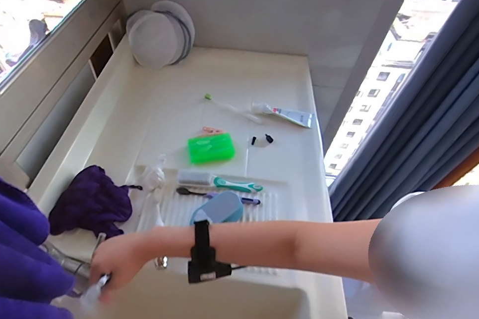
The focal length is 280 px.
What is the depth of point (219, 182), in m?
0.612
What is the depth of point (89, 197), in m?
0.551
